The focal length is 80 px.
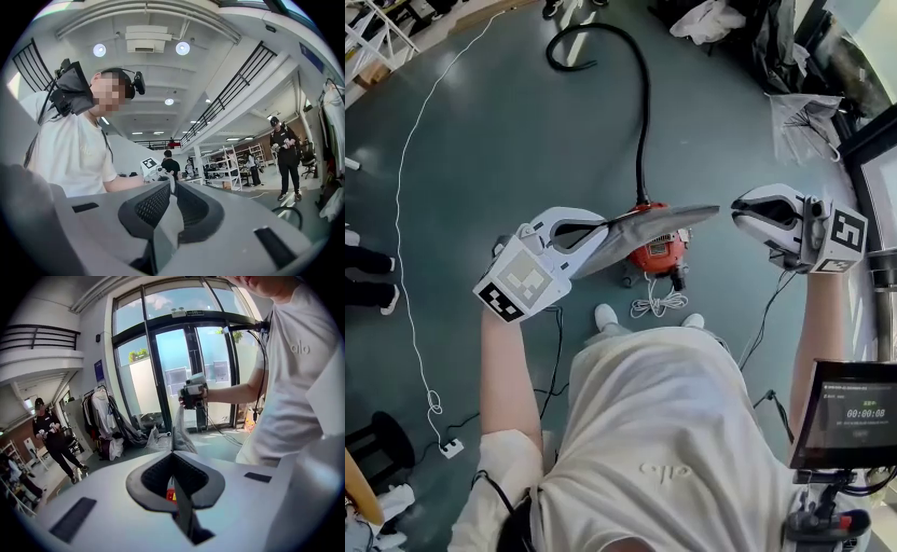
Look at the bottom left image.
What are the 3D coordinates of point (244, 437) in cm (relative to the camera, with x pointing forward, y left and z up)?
(138.6, -157.7, -53.8)

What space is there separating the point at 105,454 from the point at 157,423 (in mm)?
1441

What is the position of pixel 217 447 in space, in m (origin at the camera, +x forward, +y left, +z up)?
(1.376, -0.863, -0.671)

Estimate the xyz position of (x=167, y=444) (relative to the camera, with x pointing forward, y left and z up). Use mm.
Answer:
(1717, 100, -697)

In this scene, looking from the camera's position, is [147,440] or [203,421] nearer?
[147,440]

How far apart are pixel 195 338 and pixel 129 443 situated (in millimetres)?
2661

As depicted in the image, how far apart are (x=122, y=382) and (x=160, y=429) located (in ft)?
5.034

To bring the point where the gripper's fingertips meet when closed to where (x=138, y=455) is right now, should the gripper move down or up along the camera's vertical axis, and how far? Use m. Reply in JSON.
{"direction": "down", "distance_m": 0.832}

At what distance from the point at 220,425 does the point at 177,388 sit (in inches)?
54.92

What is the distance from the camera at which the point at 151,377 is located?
1.646m

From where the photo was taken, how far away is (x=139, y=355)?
4.919ft

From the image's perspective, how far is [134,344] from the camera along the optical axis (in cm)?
141.0

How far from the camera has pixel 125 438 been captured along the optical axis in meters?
1.637

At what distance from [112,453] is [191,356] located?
8.296 feet

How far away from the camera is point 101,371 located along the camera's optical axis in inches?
52.19

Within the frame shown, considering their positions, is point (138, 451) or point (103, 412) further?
point (138, 451)

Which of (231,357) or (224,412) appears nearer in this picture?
(231,357)

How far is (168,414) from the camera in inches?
73.03

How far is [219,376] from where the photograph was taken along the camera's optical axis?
4.805ft

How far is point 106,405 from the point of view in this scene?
1.355m

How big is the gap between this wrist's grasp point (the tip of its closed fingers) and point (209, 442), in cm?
172.1

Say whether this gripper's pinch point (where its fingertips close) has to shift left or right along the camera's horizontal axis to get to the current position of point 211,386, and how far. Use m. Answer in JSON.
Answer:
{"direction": "right", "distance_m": 0.807}

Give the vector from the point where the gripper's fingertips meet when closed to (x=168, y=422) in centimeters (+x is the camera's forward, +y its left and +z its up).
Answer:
(182.0, 9.1, -17.6)

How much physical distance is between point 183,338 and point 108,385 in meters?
1.823

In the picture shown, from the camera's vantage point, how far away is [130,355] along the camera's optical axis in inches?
59.43
